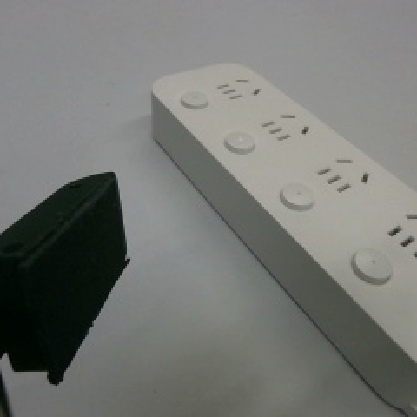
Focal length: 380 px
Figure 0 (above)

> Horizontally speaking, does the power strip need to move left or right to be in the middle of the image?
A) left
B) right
A)
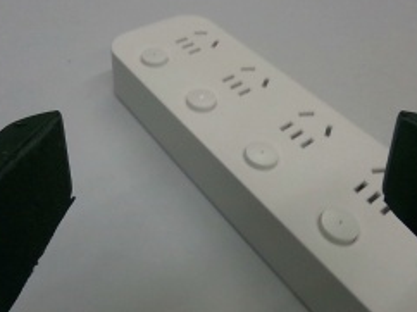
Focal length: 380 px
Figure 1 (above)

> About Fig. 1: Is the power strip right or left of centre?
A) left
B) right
B)
